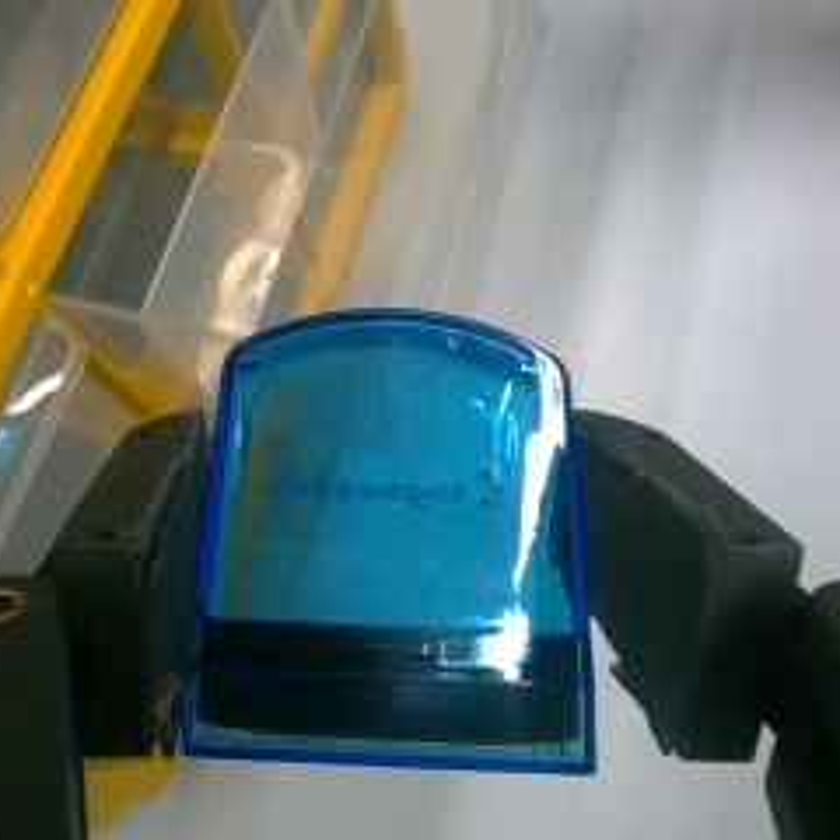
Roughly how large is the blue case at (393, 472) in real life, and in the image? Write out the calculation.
Physical size ≈ 5.1 cm
Edges: (385, 764), (398, 310)
Apparent size = √((398 - 385)² + (764 - 310)²) = 454 px
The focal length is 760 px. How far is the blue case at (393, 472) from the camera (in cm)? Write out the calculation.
Depth = focal length × physical size / apparent size = 760 × 5.1 / 454 = 8.5 cm
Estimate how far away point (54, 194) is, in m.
0.188
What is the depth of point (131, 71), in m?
0.203
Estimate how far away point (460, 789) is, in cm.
31.9
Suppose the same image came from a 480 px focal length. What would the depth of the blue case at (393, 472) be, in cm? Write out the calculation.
Depth = focal length × physical size / apparent size = 480 × 5.1 / 454 = 5.4 cm
